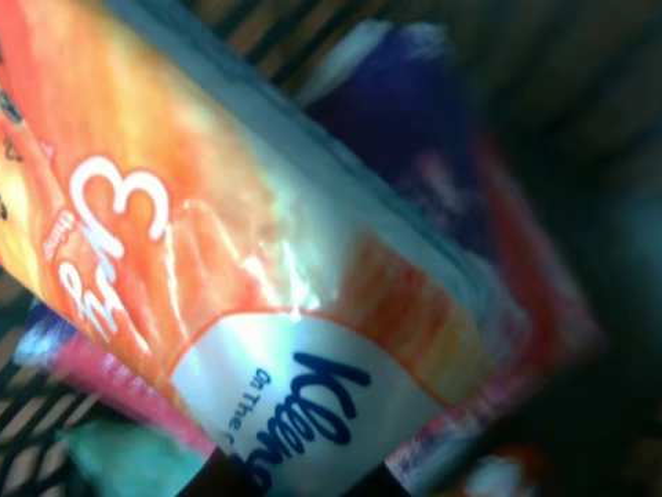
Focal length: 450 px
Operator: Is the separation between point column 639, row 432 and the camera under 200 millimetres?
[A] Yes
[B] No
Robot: [B]
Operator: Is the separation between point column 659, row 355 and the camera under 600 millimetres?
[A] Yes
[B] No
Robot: [A]
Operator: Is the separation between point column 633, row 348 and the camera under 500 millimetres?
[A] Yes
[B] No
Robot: [A]
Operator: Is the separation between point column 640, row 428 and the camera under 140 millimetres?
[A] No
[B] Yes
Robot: [A]
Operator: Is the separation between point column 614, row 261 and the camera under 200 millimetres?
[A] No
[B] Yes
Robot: [A]
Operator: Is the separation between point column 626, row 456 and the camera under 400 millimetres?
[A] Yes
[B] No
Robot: [A]
